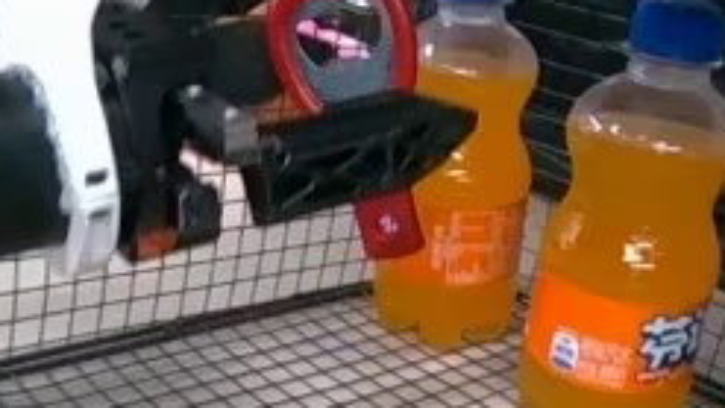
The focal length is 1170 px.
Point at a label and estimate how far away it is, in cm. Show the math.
Pixel: (606, 341)
Opposite edges: (530, 322), (693, 356)
Apparent size = √((693 − 530)² + (356 − 322)²) = 167 px
True size ≈ 5.4 cm
Distance from the camera = focal length × true size / apparent size = 1170 × 5.4 / 167 = 37.8 cm
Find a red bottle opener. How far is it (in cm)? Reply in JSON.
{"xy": [359, 60], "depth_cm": 34.7}
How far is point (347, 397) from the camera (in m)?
0.434
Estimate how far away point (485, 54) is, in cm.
43.6
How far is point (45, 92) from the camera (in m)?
0.279
